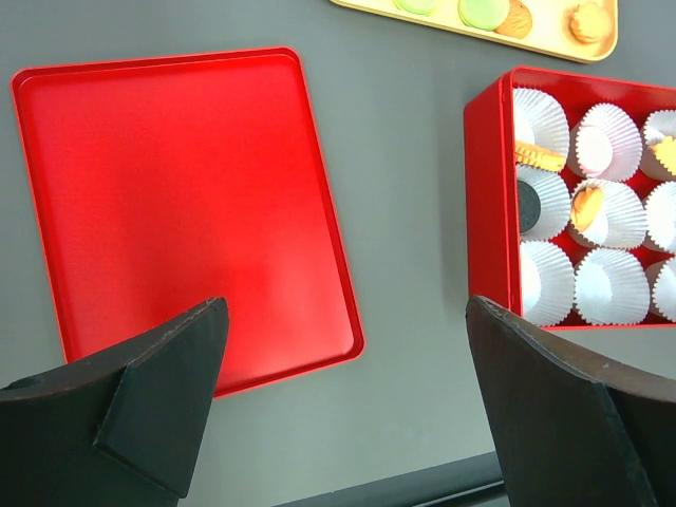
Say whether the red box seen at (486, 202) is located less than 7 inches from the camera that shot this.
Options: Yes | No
No
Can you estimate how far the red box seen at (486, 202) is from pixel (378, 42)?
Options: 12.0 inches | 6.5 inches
6.5 inches
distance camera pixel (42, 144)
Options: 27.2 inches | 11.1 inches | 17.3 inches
11.1 inches
